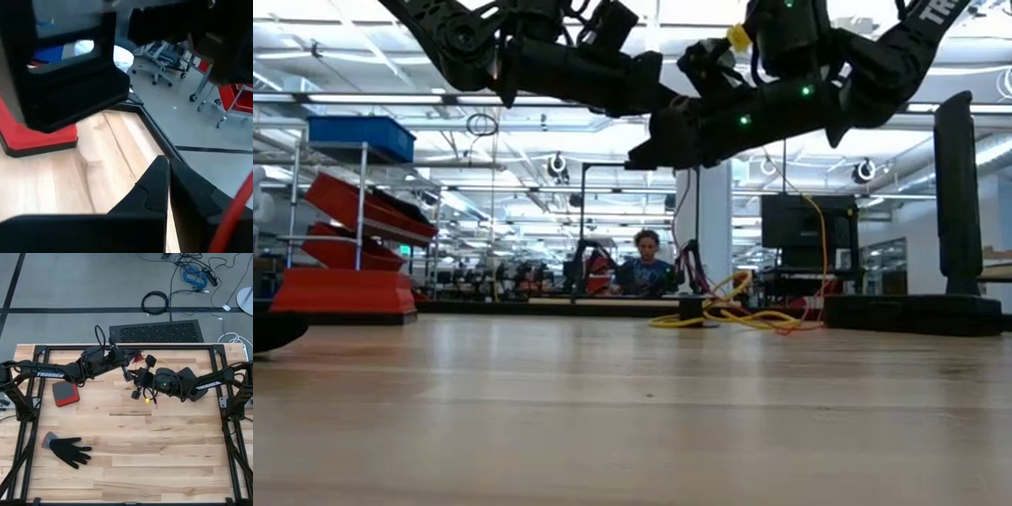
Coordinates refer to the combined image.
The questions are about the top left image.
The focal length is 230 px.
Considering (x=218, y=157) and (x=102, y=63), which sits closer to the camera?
(x=102, y=63)

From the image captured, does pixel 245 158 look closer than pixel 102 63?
No

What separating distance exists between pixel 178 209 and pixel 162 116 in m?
2.49

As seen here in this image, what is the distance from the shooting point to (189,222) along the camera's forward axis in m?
0.07

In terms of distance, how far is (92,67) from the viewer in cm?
6.5

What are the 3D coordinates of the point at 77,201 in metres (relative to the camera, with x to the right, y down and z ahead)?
(-0.065, 0.100, 0.309)

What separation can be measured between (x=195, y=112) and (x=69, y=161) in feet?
9.37

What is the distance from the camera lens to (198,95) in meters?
3.37

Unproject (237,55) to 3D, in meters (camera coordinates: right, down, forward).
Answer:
(0.033, -0.021, 0.065)

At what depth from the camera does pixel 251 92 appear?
284.9 centimetres

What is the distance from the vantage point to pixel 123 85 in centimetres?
6.9

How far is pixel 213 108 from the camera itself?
335.9 cm

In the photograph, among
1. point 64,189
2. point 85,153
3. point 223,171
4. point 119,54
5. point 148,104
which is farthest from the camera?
point 148,104

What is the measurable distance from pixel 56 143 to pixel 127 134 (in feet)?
0.55

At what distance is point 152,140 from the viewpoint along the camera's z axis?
0.51m

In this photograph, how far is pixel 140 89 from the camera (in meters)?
3.03

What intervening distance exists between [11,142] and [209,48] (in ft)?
1.07

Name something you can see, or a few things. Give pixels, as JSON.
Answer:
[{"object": "red-and-black block", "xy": [34, 133]}]
